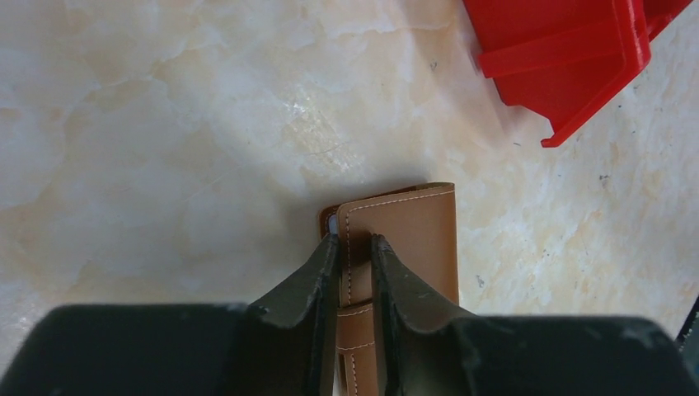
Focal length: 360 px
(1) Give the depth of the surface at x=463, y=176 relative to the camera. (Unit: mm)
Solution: ~208 millimetres
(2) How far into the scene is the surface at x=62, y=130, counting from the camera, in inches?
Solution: ~4.6 inches
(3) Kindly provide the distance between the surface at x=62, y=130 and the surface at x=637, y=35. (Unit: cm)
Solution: ~21.4 centimetres
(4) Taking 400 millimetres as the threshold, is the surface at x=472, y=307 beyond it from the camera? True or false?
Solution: False
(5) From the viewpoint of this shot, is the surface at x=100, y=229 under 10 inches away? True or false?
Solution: True
